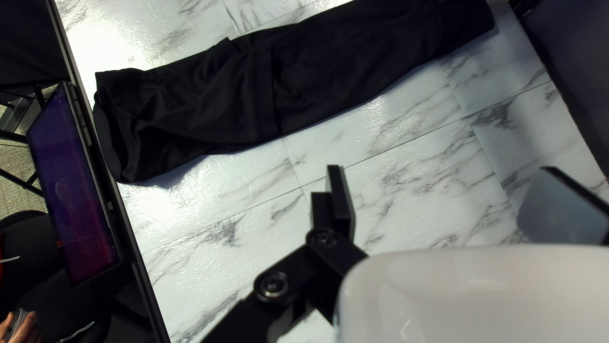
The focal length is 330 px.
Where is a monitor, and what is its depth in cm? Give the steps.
Position in the image: (73, 184)
Opposite edges: (47, 102), (95, 276)
Size in pixels = √((95 − 47)² + (276 − 102)²) = 180 px
Real size ≈ 35.6 cm
Distance = focal length × real size ÷ size in pixels = 330 × 35.6 ÷ 180 = 65.3 cm
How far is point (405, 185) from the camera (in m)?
0.566
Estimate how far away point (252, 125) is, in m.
0.578
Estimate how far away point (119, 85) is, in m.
0.564
